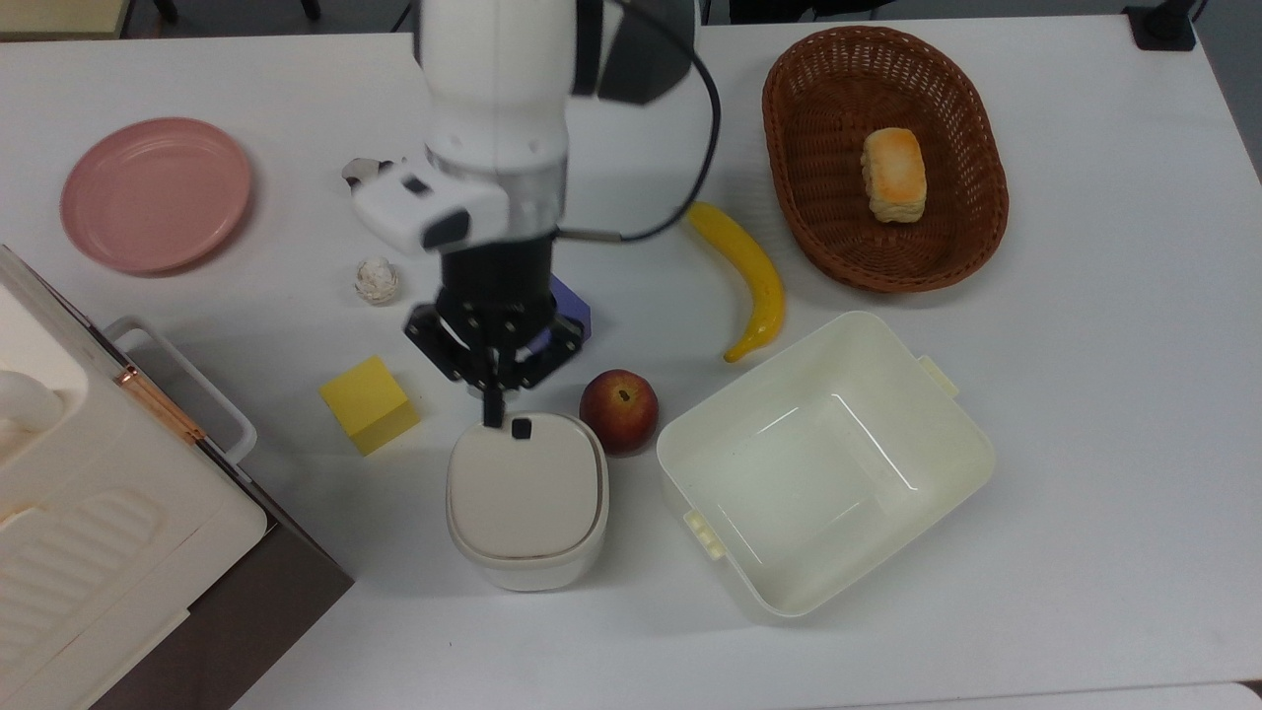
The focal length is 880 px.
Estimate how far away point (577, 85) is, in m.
0.580
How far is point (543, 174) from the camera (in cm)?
51.8
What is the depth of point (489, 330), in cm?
61.0
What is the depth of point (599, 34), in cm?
54.4
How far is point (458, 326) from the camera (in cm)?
61.0
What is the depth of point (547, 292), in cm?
59.0
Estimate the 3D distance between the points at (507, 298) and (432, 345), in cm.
8.7
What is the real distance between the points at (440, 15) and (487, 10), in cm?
2.8
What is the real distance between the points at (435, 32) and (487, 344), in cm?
22.2
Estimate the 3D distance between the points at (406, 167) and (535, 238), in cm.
9.0
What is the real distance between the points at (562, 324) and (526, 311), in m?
0.029
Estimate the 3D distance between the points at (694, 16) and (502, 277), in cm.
20.6
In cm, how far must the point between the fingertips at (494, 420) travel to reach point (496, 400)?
3.1
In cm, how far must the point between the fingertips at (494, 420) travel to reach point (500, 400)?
3.2
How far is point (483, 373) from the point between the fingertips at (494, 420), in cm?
5.6
